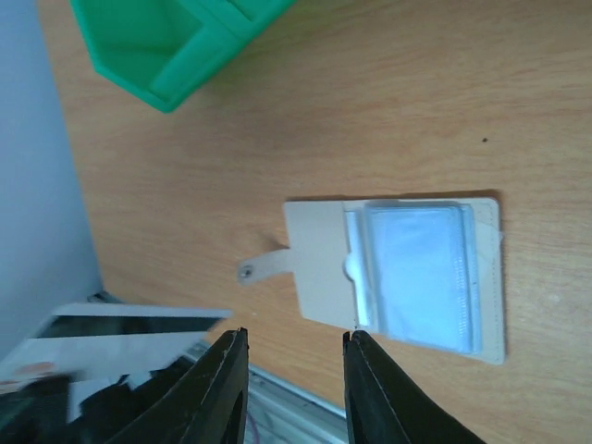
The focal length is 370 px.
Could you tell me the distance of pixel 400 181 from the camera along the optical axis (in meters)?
0.234

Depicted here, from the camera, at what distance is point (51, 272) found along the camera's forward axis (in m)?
0.627

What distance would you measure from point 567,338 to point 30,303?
727 mm

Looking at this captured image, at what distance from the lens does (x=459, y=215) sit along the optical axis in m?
0.211

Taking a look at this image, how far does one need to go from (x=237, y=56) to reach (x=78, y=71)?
12.16 inches

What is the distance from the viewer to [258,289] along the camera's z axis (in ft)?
1.166

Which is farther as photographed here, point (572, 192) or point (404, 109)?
point (404, 109)

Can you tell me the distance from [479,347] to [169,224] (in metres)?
0.340

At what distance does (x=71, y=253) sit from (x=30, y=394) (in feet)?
1.967

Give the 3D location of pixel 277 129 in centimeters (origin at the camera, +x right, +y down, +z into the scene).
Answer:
(-1.2, -7.1, 28.7)

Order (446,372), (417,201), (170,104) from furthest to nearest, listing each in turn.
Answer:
(170,104) > (446,372) > (417,201)

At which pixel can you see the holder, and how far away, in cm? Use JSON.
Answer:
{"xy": [324, 262], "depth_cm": 28.7}

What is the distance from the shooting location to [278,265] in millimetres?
314

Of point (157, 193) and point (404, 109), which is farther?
point (157, 193)

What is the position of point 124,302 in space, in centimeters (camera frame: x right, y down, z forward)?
(-27.3, 13.3, 58.4)

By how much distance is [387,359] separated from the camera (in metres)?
0.074

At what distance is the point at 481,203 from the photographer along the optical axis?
20.3 centimetres

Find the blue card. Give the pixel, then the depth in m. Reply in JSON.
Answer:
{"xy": [420, 274], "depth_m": 0.232}

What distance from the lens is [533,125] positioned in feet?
0.593
